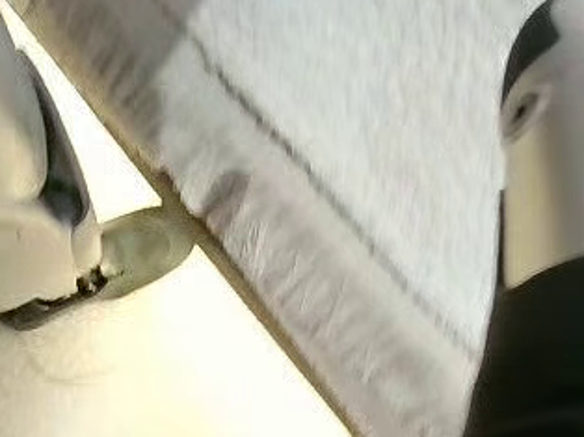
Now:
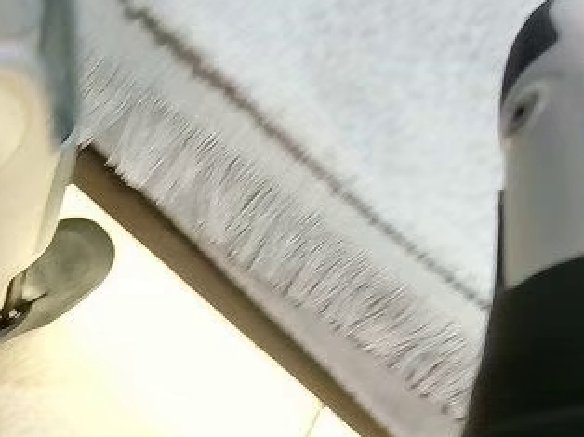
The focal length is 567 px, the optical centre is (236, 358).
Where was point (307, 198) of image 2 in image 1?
[345, 254]
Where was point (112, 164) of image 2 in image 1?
[177, 189]
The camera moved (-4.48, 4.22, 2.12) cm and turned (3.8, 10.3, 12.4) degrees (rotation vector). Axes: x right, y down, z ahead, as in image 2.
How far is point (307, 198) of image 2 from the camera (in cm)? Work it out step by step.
Same point in image 1: (345, 254)
Lens distortion: small
Corrected for the turn = (345, 254) rotated by (-3.8, -10.3, -12.4) degrees = (222, 284)
Parallax in y = 284 - 198 = 86 px
Pixels from centre = 284 - 358 = -74 px
Depth = (focal length × move down - pixels from centre × move ahead) / parallax = (567 × 4.22 - (-74) × 2.12) / 86 = (2392.74 - (-156.88)) / 86 = 2549.62 / 86 = 29.6 cm
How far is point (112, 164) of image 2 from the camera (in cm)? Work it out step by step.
Same point in image 1: (177, 189)
Lens distortion: small
Corrected for the turn = (177, 189) rotated by (-3.8, -10.3, -12.4) degrees = (41, 251)
Parallax in y = 251 - 164 = 87 px
Pixels from centre = 251 - 358 = -107 px
Depth = (focal length × move down - pixels from centre × move ahead) / parallax = (567 × 4.22 - (-107) × 2.12) / 87 = (2392.74 - (-226.84)) / 87 = 2619.58 / 87 = 30.1 cm
